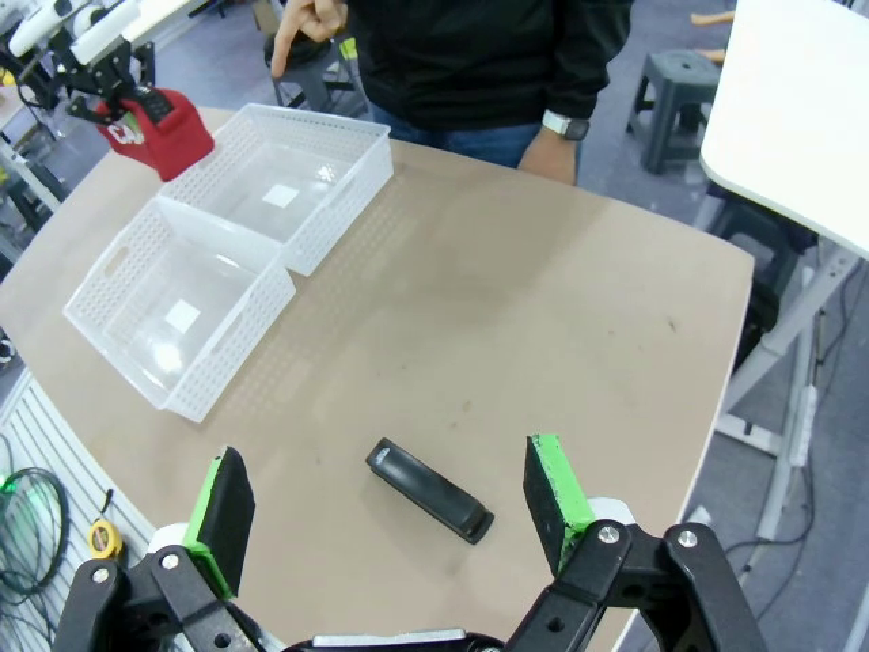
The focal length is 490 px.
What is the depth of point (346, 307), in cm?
54.0
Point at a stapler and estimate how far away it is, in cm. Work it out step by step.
Pixel: (428, 492)
Edge pixels: (373, 449), (487, 531)
Size in pixels = sqrt((487 - 373)**2 + (531 - 449)**2) = 140 px
True size ~ 11.9 cm
Depth = focal length * true size / size in pixels = 490 * 11.9 / 140 = 41.6 cm
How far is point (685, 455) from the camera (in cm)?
39.9
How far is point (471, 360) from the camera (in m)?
0.484
